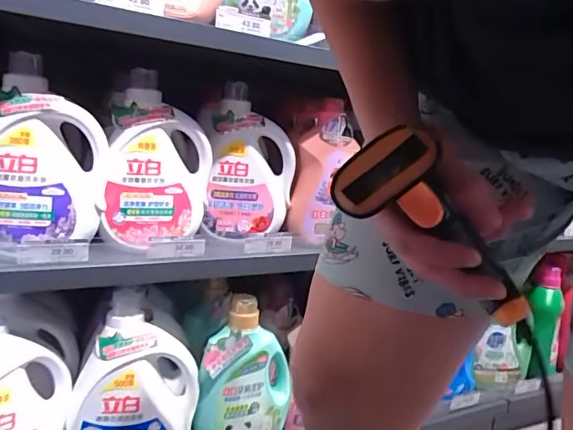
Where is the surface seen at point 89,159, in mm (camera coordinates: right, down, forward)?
(-325, -93, 780)

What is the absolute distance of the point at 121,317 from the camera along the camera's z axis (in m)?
0.805

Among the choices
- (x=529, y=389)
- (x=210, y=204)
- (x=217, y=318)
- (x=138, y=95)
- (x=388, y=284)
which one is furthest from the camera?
(x=529, y=389)

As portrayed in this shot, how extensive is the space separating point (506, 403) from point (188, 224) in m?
1.003

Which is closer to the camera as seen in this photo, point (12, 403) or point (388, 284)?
point (388, 284)

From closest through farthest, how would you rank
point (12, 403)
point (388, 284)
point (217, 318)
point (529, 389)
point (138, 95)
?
1. point (388, 284)
2. point (12, 403)
3. point (138, 95)
4. point (217, 318)
5. point (529, 389)

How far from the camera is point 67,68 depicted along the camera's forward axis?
80.1 centimetres

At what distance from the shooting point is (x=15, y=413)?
73.3 centimetres

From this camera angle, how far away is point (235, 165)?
0.925 meters

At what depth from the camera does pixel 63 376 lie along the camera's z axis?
82.9 centimetres

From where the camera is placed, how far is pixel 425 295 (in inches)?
17.14

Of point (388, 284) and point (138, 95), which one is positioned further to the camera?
point (138, 95)

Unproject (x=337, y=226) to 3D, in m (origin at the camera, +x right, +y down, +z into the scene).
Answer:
(0.051, 0.012, 0.485)

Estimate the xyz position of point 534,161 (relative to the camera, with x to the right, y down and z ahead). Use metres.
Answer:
(0.210, -0.046, 0.409)

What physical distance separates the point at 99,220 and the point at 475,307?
60.7cm

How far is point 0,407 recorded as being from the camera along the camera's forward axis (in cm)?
71.1

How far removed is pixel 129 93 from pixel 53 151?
0.169 m

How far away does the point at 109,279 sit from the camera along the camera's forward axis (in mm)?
817

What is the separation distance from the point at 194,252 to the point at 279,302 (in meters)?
0.300

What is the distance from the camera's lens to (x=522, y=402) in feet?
4.258

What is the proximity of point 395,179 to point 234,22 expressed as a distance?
647mm

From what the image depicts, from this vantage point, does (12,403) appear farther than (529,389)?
No

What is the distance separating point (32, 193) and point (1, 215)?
0.057 meters
